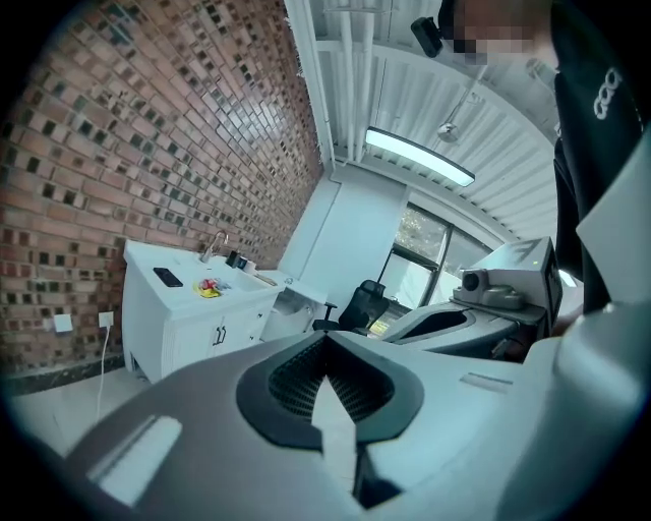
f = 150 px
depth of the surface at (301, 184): 72.7 inches
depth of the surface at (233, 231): 44.2 inches
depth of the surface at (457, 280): 88.4 inches
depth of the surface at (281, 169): 52.2 inches
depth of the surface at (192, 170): 23.6 inches
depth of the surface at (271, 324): 62.0 inches
